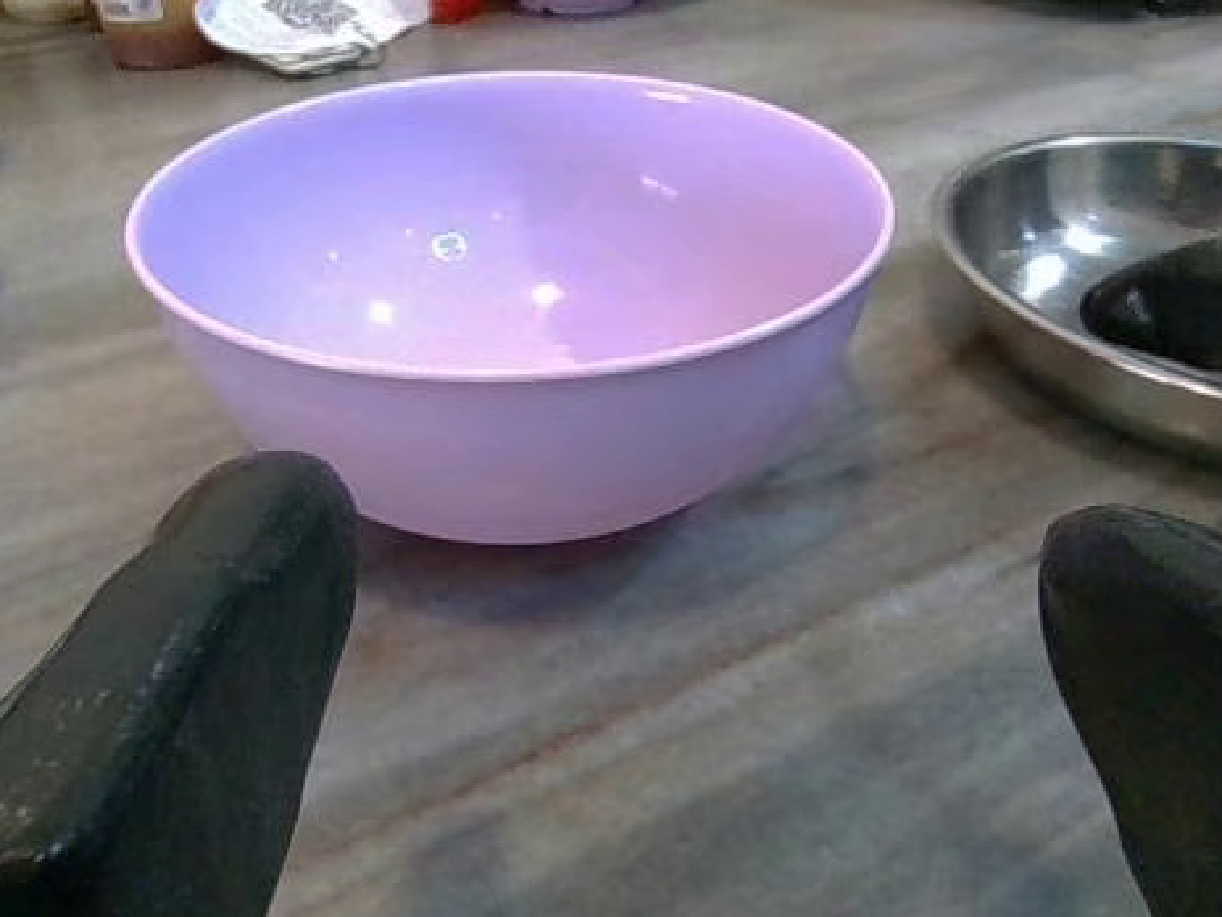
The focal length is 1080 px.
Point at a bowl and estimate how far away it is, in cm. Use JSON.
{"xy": [543, 301], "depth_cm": 26.3}
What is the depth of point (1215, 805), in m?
0.07
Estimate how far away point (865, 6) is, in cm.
56.8
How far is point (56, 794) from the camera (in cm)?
5.6
